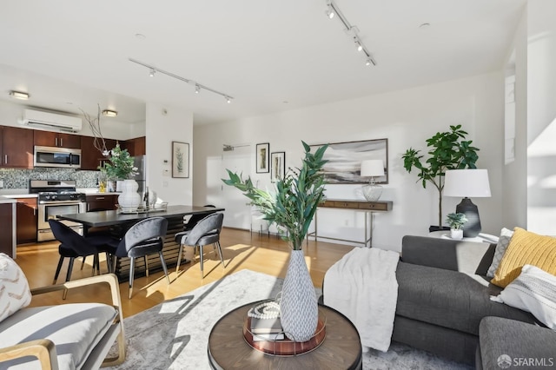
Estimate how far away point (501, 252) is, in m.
1.978
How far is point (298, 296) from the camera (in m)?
1.104
